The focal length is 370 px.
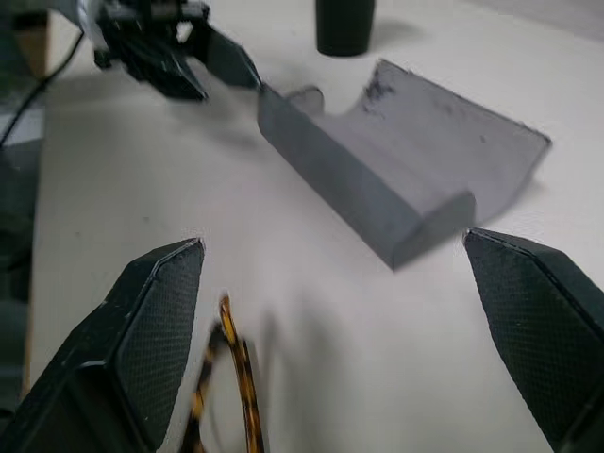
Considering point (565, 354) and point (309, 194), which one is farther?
point (309, 194)

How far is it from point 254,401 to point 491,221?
6.27 inches

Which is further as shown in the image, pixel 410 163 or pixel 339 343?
pixel 410 163

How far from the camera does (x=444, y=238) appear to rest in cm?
19.8

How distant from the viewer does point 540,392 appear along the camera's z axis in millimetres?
70

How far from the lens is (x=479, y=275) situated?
9.3 centimetres

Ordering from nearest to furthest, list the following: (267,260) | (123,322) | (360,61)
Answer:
1. (123,322)
2. (267,260)
3. (360,61)

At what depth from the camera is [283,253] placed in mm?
197

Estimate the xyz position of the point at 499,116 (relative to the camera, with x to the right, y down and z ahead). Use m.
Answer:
(0.117, -0.063, 0.215)

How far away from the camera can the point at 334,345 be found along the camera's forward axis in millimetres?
159

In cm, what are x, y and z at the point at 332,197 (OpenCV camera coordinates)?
(1.9, -1.6, 21.2)

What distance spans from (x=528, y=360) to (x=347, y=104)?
27.8 centimetres

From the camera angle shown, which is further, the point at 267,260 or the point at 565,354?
the point at 267,260

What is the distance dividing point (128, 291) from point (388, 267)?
0.143 meters

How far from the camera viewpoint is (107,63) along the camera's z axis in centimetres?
24.1

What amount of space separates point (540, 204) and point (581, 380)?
190mm

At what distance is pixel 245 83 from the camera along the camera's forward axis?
9.78 inches

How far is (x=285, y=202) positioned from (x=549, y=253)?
0.166 m

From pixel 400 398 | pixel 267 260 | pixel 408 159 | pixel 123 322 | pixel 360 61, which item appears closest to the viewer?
pixel 123 322

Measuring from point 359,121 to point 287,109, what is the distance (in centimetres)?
8.4

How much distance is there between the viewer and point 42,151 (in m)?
0.274

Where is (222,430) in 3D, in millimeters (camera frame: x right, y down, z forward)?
(-28, 75, 136)

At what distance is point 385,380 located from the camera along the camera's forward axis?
14.7cm
